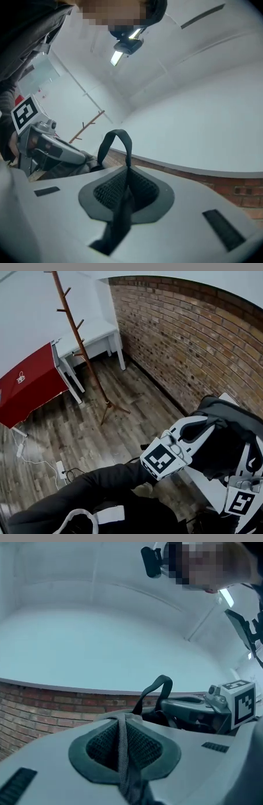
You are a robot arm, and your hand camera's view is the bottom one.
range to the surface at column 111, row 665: 73.0 centimetres
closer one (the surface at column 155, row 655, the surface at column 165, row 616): the surface at column 155, row 655
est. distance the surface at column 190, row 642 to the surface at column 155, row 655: 154.6 centimetres
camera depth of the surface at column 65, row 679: 52.0 centimetres
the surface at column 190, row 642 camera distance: 194.2 centimetres
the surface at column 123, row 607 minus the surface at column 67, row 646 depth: 89.0 centimetres
